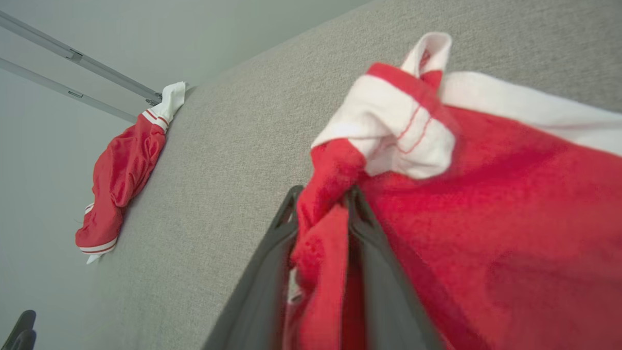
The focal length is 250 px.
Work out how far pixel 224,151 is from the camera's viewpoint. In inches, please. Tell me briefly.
The estimated depth of pixel 224,151 from the camera is 11.0 in.
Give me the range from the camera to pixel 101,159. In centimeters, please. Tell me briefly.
The camera is separated from pixel 101,159 by 39.0 cm.
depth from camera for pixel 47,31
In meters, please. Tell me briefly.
Relative to the camera, pixel 47,31 sits at a depth of 0.657 m.
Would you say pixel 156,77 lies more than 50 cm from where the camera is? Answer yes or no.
yes
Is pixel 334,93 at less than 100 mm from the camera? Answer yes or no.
no
